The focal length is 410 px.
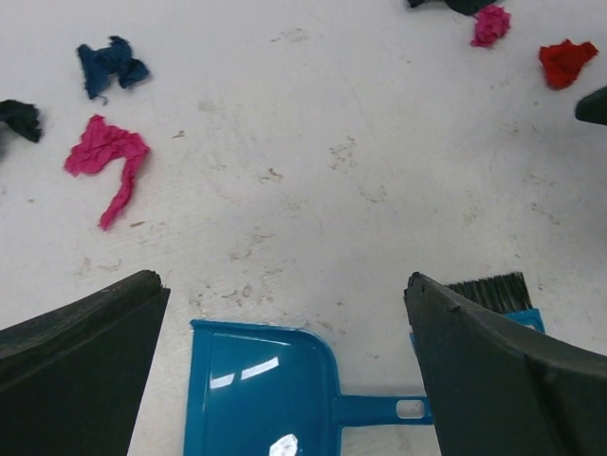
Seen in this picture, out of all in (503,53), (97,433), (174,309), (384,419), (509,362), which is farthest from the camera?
(503,53)

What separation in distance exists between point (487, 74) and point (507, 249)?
0.603ft

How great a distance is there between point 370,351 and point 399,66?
11.01 inches

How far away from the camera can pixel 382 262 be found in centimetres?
34.9

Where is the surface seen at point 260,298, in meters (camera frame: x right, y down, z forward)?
(-0.035, 0.058, 0.336)

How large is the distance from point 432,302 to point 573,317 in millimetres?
290

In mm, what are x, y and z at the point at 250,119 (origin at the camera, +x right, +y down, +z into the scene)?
(-50, -103, 389)

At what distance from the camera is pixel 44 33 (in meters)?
0.412

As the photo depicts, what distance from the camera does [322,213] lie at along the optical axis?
36.2cm

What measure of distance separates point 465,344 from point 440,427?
34 mm

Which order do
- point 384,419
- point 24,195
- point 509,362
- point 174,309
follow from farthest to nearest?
point 24,195
point 174,309
point 384,419
point 509,362

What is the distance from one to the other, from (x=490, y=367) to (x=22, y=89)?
46.5 centimetres

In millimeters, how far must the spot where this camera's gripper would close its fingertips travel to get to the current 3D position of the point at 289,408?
197

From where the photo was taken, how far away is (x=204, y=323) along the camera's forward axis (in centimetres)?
31.9

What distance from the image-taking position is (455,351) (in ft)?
0.343

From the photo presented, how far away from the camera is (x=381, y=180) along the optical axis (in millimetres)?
375

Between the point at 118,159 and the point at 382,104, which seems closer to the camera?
the point at 118,159

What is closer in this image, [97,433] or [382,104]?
[97,433]

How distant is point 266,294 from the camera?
33.7cm

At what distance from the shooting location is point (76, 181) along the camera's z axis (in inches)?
14.25

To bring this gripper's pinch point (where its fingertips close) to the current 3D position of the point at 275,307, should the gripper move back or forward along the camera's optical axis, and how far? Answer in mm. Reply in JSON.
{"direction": "forward", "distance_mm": 185}

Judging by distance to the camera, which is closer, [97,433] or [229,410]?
[97,433]

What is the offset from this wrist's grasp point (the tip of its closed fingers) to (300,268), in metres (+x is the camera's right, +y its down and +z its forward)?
(0.004, 0.015, 0.196)

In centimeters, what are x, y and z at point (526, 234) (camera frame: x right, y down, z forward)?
(19.7, 0.6, 36.3)

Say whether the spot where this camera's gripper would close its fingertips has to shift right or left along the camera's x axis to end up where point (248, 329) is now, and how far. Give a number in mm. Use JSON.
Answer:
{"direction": "left", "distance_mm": 36}

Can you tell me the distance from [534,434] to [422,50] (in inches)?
16.71

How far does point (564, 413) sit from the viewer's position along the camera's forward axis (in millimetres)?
61
